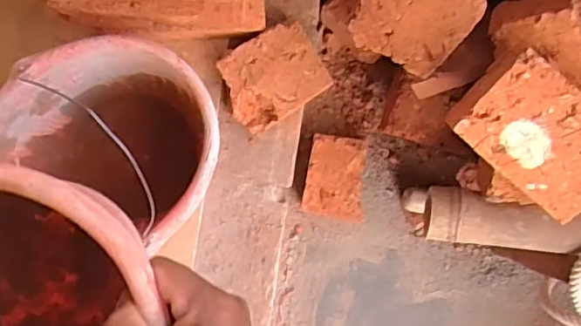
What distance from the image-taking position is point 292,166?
747 millimetres

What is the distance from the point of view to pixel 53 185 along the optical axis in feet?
1.06

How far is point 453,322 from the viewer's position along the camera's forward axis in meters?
0.80

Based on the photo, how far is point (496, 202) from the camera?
0.62 meters

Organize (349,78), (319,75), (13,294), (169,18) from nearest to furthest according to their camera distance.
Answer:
1. (13,294)
2. (169,18)
3. (319,75)
4. (349,78)

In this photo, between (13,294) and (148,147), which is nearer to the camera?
(13,294)

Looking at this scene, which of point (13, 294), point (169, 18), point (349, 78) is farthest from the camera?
point (349, 78)

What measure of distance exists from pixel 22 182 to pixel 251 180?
439 millimetres

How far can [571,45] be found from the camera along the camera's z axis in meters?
0.54

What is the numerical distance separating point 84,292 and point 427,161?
1.556ft

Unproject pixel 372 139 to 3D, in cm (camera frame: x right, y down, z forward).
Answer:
(11.0, -3.1, 78.4)

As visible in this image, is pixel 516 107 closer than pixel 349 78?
Yes

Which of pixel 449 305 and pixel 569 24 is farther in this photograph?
pixel 449 305

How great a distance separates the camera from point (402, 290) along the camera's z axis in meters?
0.80

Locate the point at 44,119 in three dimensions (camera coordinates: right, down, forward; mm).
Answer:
(-270, -47, 646)

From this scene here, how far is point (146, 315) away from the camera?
335mm

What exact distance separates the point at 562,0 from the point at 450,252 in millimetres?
371

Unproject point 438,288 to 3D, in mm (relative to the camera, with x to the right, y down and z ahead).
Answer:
(201, 170, 797)

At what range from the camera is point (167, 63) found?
58.3 centimetres

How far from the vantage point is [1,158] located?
24.16 inches

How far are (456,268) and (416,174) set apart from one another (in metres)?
0.14

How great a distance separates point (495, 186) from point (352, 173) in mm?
191

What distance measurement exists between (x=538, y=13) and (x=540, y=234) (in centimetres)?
23.1
